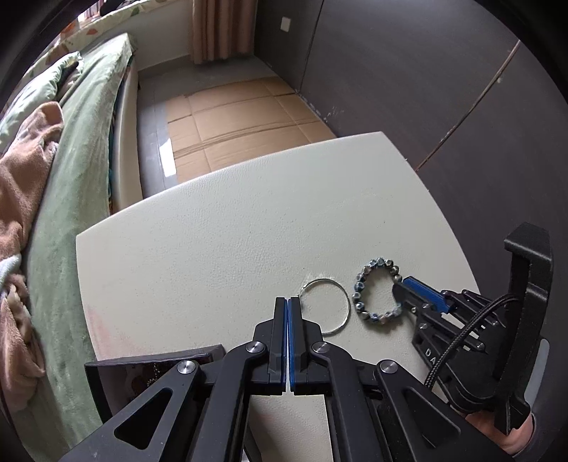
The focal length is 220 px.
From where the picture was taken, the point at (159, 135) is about 767 mm away.
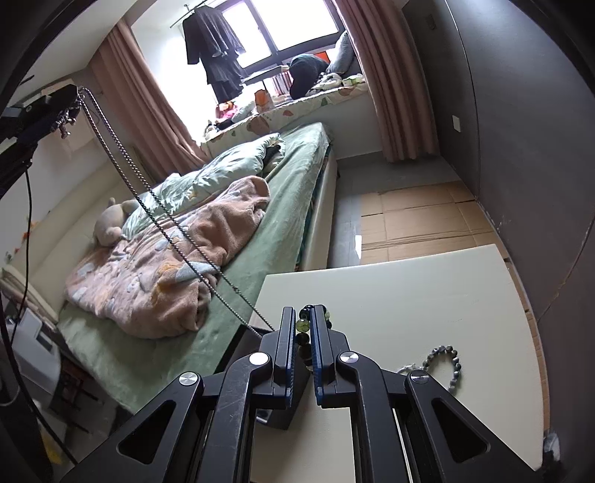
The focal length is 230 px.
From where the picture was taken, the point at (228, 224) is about 574 mm away.
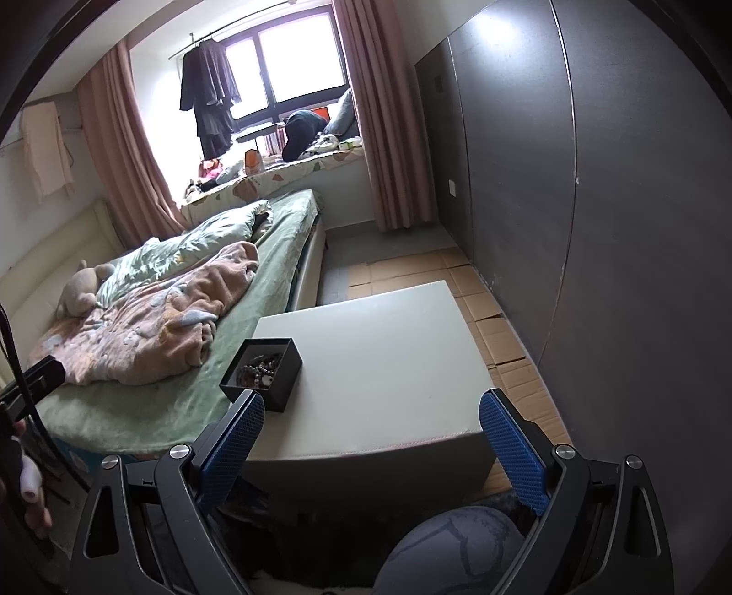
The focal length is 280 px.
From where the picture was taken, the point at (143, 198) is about 1557 mm away.
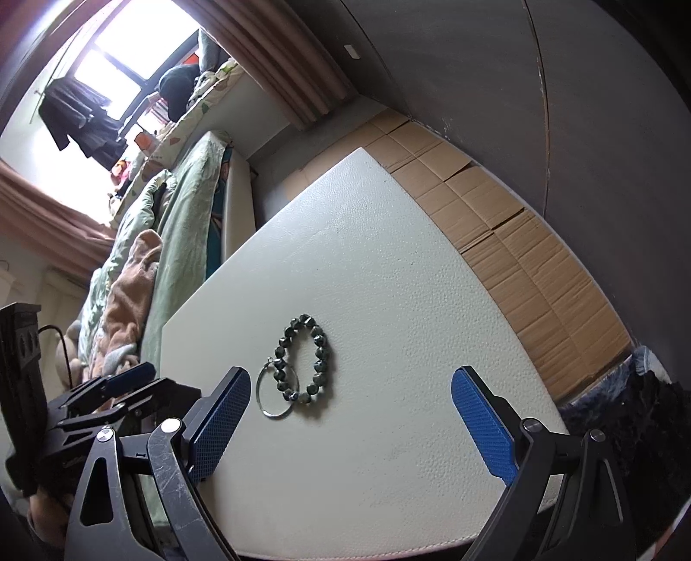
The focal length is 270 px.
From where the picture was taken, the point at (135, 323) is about 451 mm away.
